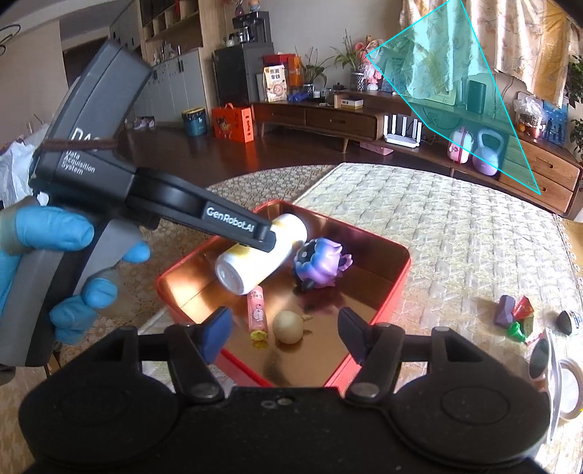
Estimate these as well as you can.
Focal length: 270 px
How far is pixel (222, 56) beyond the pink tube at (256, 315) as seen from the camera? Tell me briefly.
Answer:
About 173.7 cm further away.
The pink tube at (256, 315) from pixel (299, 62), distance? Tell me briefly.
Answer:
Approximately 231.6 cm.
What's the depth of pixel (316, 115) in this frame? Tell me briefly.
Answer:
Estimated at 177.5 cm.
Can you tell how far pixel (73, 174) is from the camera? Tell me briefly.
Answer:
Roughly 8.7 cm.
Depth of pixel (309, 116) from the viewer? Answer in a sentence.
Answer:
Its depth is about 182.2 cm.
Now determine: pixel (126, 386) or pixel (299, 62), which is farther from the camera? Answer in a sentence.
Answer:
The more distant is pixel (299, 62).
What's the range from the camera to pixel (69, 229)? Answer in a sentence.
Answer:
The depth is 9.9 cm.
